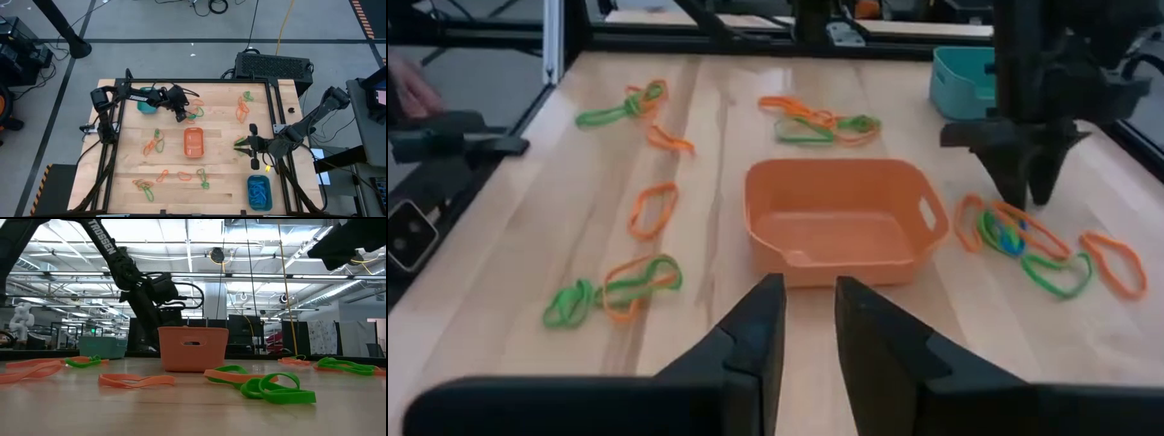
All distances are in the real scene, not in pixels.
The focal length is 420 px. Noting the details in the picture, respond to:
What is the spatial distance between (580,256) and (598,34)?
0.453 m

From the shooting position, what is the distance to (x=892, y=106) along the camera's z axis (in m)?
0.560

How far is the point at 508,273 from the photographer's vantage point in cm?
32.7

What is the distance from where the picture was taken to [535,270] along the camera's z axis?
0.330 metres

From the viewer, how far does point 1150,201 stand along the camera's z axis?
1.441ft

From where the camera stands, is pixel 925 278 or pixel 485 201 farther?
pixel 485 201

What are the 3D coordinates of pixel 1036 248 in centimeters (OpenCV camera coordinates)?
(23.7, 2.7, 37.8)

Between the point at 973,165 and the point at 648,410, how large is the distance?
498 mm

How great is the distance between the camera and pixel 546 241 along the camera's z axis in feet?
1.158

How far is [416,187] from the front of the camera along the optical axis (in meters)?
0.334

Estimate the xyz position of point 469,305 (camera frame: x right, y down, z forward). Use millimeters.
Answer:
(-227, 65, 303)

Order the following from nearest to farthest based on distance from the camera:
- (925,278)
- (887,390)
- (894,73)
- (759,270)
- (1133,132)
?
1. (887,390)
2. (759,270)
3. (925,278)
4. (1133,132)
5. (894,73)

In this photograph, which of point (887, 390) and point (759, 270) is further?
point (759, 270)

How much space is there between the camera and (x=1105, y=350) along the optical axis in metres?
0.305

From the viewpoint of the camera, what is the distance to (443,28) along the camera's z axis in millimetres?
616

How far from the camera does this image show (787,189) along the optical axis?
37.0 centimetres

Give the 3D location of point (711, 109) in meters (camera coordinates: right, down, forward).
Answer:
(-0.082, -0.138, 0.529)

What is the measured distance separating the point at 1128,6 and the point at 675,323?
1.302 feet

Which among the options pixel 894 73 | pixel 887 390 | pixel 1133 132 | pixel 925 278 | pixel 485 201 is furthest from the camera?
pixel 894 73

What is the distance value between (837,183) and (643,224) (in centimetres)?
17.9

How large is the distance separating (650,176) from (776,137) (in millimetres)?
153

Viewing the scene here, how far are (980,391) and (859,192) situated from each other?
1.117ft

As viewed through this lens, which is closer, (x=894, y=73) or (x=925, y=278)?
(x=925, y=278)
